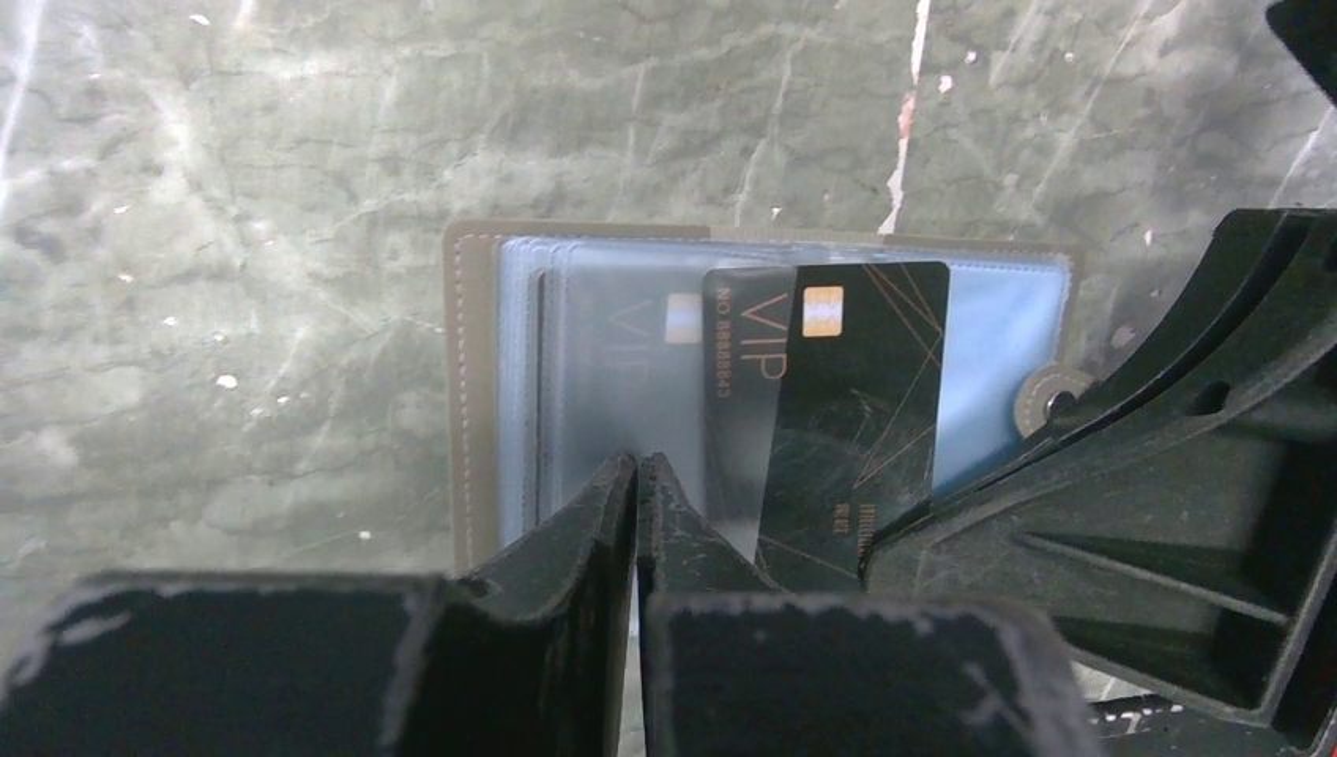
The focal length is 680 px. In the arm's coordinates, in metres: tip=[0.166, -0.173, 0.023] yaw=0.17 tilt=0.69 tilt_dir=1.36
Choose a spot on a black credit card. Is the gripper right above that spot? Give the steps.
Black credit card: at (823, 338)
Going straight down, the gripper lands at: (619, 436)
Error right in the image ≈ 0.041 m
Error up in the image ≈ 0.026 m
Image right, in the arm's axes = (cos(yaw), sin(yaw)) = (cos(0.17), sin(0.17)) = (0.986, 0.169)
Image up, in the arm's axes = (-sin(yaw), cos(yaw)) = (-0.169, 0.986)
Move = error right × image right + error up × image up = 0.041 × (0.986, 0.169) + 0.026 × (-0.169, 0.986) = (0.036, 0.033) m
Target = tip + move = (0.166, -0.173) + (0.036, 0.033) = (0.202, -0.140) m
Distance to move = √(0.036² + 0.033²) = 0.049 m
Lined up (within 0.02 m)? 0.049 ≥ 0.02, so no
